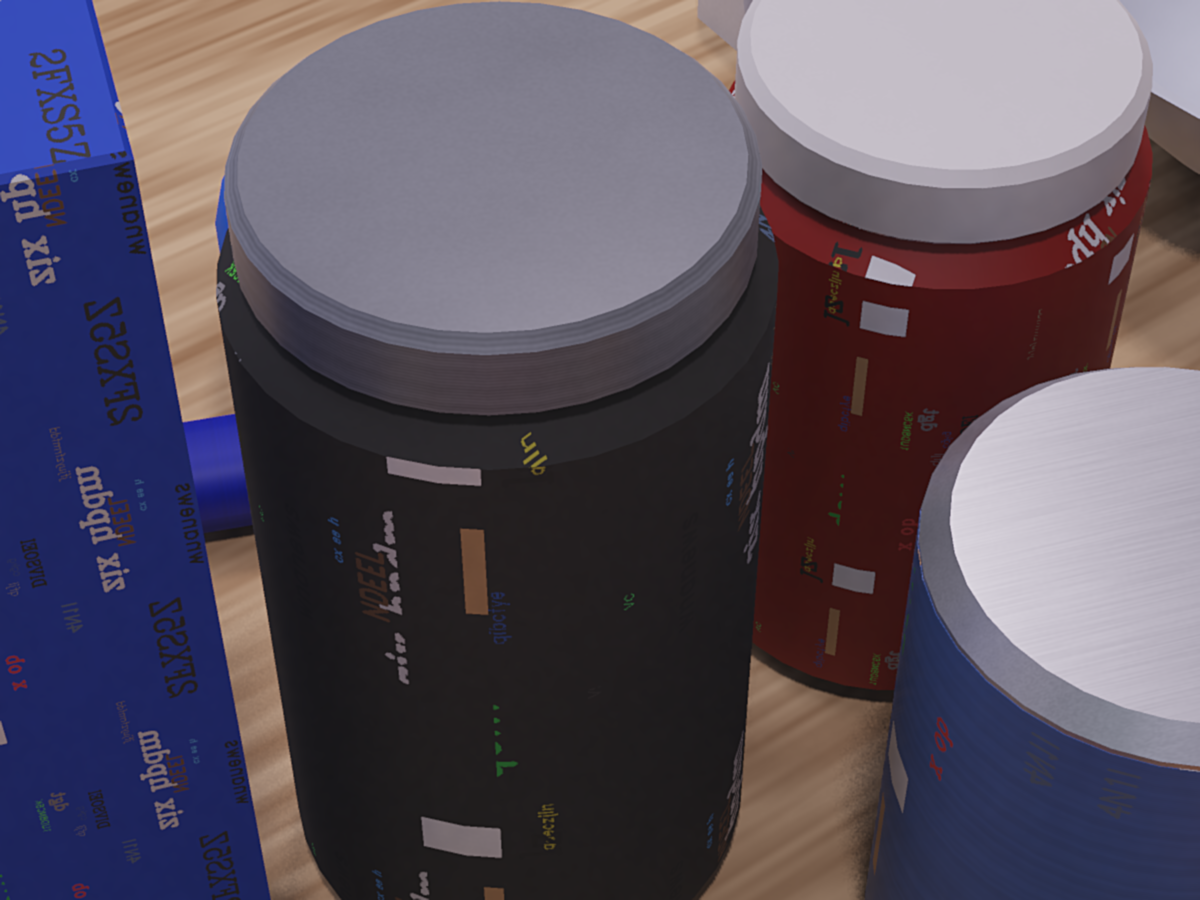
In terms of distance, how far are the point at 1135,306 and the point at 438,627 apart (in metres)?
0.239

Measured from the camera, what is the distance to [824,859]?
42.9cm

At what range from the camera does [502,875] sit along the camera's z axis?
386 mm

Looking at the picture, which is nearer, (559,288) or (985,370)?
(559,288)

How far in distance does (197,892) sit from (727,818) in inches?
3.97

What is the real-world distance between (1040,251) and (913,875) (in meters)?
0.099

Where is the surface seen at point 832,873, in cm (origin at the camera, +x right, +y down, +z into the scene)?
(4.1, 7.5, 42.7)

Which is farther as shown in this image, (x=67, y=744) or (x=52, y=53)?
(x=67, y=744)

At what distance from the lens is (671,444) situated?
1.065ft

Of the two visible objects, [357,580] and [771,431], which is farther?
[771,431]

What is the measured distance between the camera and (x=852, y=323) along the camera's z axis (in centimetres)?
38.3

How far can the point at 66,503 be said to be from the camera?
0.957ft

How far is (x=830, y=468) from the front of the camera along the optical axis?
1.341 feet

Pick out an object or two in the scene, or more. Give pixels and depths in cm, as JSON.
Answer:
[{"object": "jar", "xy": [922, 269], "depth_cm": 37.3}]

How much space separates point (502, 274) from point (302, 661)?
0.086 meters

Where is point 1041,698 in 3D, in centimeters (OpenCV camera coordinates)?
(5.9, 3.3, 32.0)

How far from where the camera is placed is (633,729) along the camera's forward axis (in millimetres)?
366

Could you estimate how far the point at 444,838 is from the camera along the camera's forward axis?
0.381 metres
